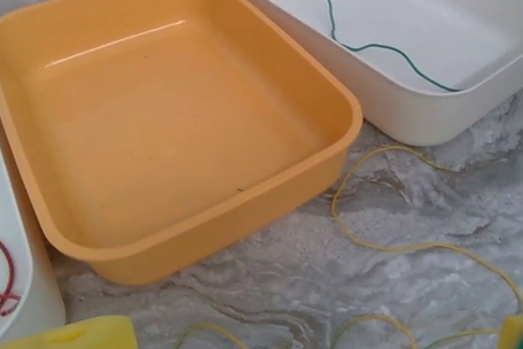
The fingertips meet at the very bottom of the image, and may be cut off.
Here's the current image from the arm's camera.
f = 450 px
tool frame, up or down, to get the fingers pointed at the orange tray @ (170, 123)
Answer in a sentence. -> For pointing at the orange tray @ (170, 123), the required vertical shift in the gripper's frame is down.
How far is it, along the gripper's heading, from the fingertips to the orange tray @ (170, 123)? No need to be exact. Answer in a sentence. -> The orange tray lies ahead of the gripper tips, along the gripper axis, by 35 cm.
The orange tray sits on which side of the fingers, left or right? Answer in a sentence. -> With the gripper as reference, the orange tray sits to the left.
